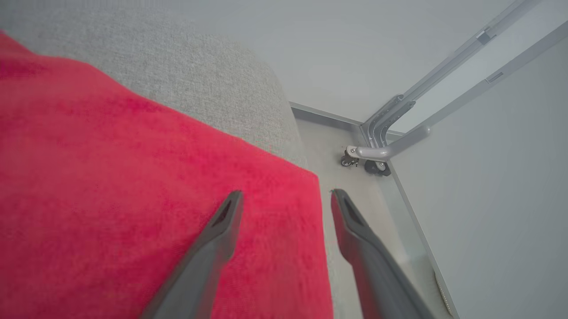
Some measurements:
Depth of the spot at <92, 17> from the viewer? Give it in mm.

The camera is 142mm from the spot at <92, 17>.

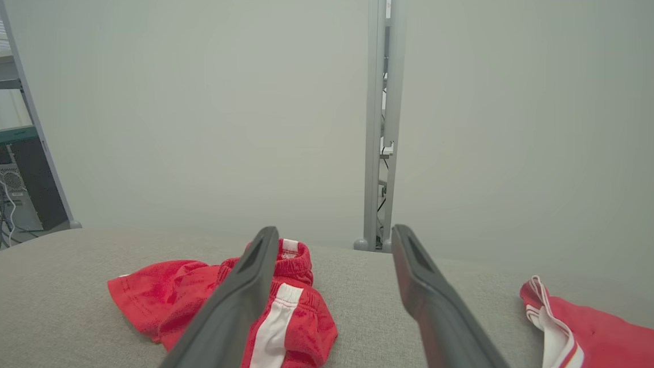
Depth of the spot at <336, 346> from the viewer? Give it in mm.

The camera is 259mm from the spot at <336, 346>.

